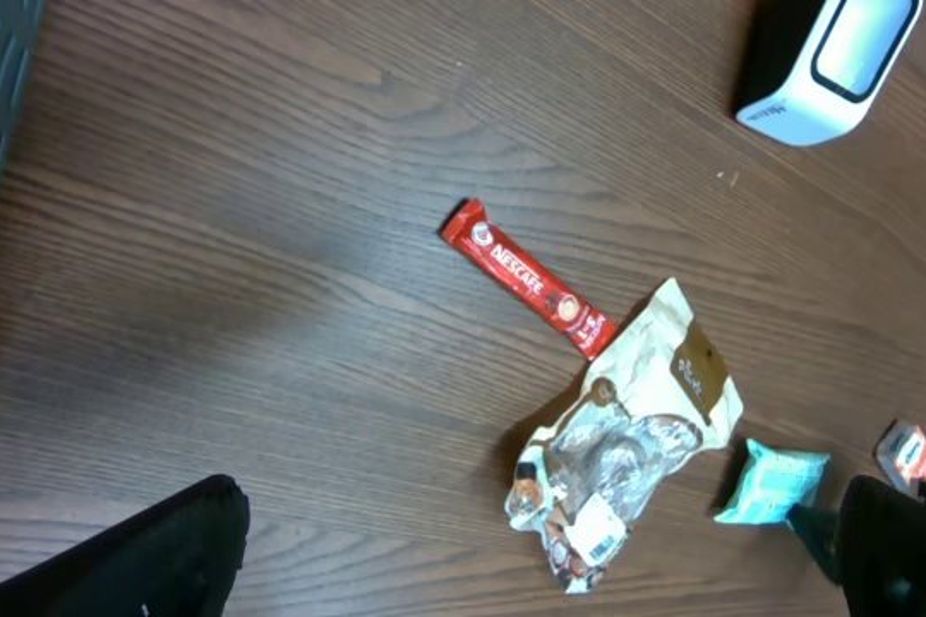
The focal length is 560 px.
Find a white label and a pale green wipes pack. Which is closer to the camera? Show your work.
White label: at (597, 532), depth ≈ 41.7 cm
Pale green wipes pack: at (781, 479), depth ≈ 51.8 cm
Depths: 41.7 < 51.8
Closer: white label
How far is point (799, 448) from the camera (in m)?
0.55
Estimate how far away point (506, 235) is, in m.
0.38
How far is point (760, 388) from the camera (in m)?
0.52
